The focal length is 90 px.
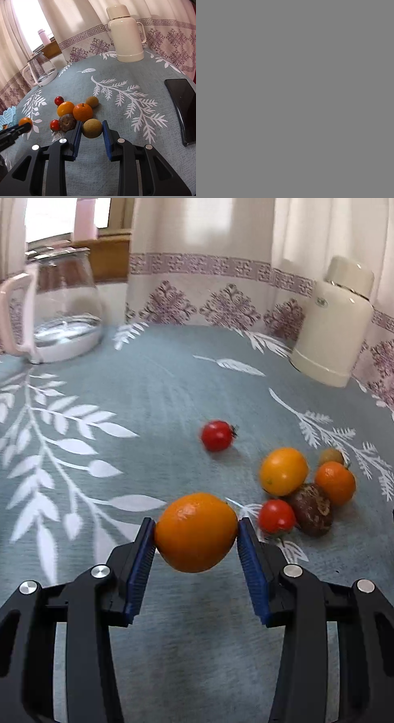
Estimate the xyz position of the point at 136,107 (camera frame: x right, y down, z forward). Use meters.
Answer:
(0.076, 0.018, 0.173)

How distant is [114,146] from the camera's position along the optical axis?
0.234 ft

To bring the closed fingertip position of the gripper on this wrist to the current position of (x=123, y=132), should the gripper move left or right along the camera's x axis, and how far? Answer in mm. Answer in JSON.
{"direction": "right", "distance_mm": 50}

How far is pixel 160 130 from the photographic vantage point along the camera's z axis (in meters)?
0.120

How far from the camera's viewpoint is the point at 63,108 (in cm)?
20.2

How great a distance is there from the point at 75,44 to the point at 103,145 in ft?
2.035

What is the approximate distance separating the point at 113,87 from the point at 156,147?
18.0cm

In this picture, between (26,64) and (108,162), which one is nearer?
(108,162)

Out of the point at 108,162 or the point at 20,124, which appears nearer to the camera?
the point at 108,162

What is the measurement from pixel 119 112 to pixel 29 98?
1.567 feet

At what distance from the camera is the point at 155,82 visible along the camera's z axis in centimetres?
20.5

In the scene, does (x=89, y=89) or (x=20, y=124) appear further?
(x=89, y=89)

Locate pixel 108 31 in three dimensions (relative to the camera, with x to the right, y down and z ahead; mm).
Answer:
(70, -415, 471)

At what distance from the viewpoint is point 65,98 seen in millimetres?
284

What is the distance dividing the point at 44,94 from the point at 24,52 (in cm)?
55.4

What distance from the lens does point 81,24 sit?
0.453 meters

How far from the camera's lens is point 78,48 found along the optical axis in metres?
0.563

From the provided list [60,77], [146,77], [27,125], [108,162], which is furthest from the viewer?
[60,77]

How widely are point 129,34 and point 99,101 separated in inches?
10.81

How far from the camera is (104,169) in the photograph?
4.16 inches

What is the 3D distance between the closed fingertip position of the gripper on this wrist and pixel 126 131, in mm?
60

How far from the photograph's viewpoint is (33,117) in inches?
10.61

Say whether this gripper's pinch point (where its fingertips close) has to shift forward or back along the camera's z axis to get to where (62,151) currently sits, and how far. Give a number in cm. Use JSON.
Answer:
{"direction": "back", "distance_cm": 6.6}

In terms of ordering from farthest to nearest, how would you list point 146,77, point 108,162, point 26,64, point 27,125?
point 26,64, point 146,77, point 27,125, point 108,162

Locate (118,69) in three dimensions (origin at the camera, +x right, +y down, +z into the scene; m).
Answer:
(0.074, -0.100, 0.311)

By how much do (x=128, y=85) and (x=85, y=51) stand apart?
480 mm

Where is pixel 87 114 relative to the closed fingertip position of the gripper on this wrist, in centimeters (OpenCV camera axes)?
(-1.3, -0.8, 4.5)
